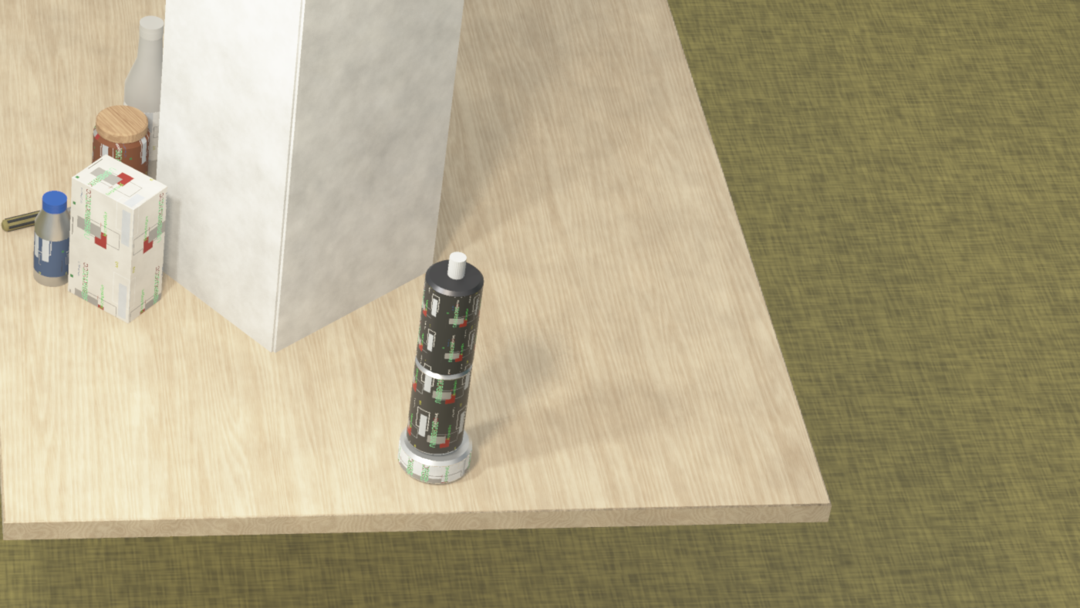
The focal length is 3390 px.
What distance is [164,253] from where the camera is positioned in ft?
13.68

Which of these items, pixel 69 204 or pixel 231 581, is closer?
pixel 69 204

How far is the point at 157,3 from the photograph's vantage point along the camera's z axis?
4.64 metres

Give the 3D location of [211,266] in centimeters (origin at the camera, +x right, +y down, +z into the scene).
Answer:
(-39.8, -4.5, 410.6)

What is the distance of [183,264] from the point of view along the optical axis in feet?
13.61

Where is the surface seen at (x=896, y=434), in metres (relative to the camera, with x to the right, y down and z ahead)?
(0.540, 0.197, 5.140)

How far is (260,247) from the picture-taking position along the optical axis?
4.02 m

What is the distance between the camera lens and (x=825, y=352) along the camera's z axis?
5.28 metres

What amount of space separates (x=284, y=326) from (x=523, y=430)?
31.6 cm

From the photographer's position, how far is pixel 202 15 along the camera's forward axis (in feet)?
12.85

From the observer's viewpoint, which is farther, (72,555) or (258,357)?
(72,555)

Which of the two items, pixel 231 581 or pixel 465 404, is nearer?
pixel 465 404

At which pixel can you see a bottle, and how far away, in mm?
(52,241), 4094 mm

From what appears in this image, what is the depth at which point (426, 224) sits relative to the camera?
4.19 meters

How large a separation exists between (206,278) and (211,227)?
81mm

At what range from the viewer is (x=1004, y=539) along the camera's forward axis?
4979 millimetres

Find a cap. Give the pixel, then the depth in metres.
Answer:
(457, 265), 3.776 metres

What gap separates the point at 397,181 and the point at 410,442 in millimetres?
351

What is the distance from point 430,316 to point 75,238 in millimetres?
527
